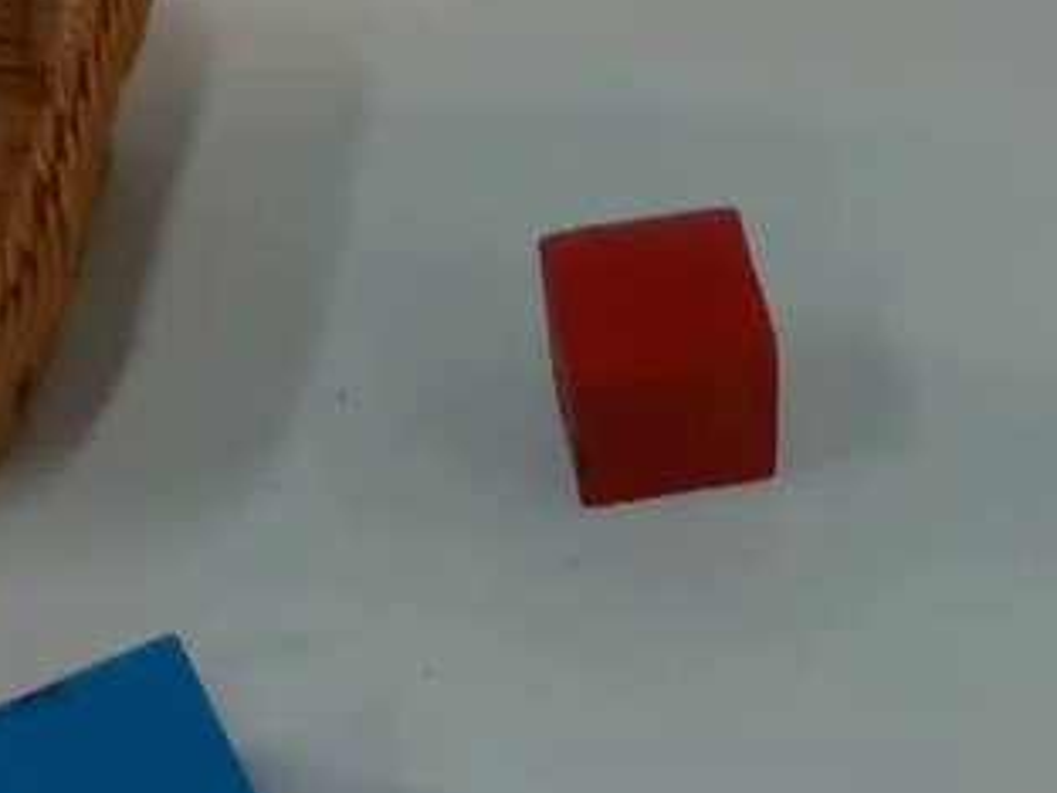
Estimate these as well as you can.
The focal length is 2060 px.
the red cube physical width (centimetres) = 5.0
